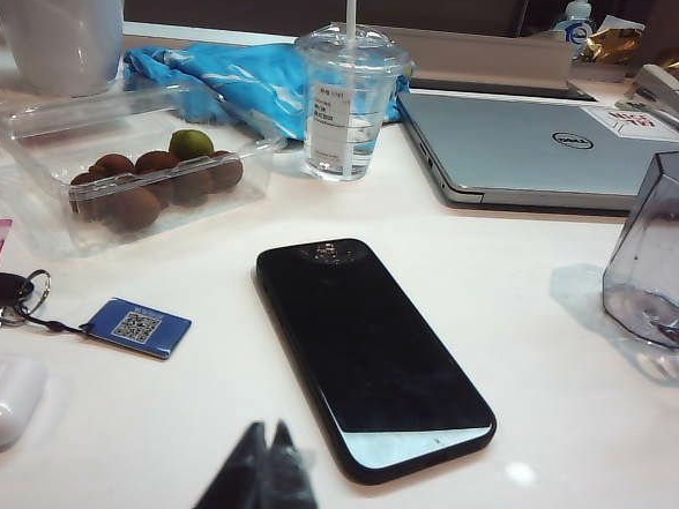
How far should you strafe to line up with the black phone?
Right by 35 millimetres
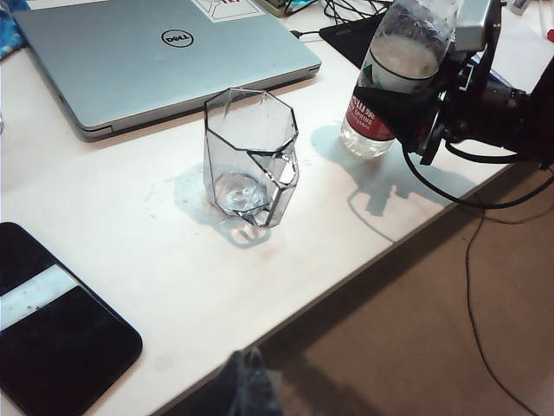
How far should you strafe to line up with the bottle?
Right by 113 millimetres
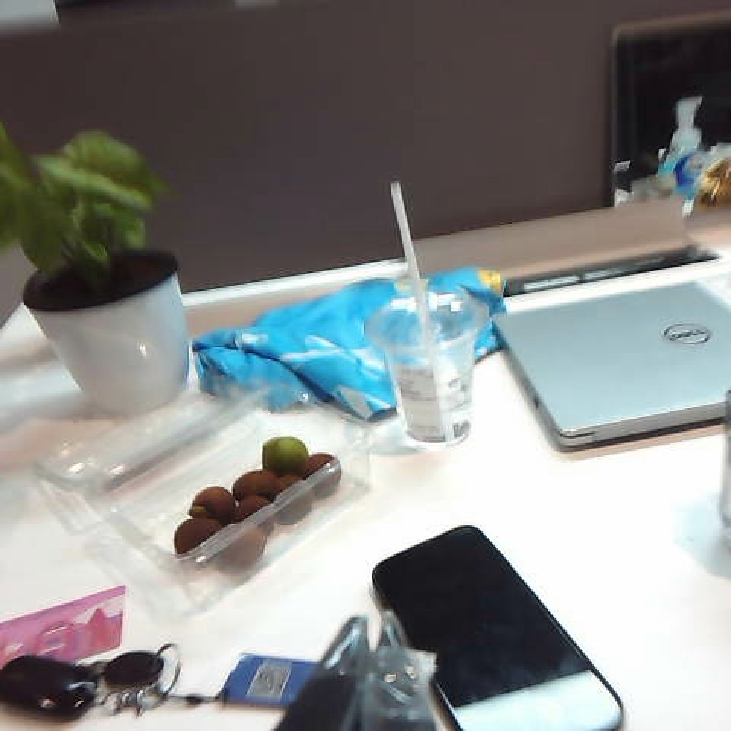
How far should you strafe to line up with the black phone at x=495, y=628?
Right by 39 millimetres
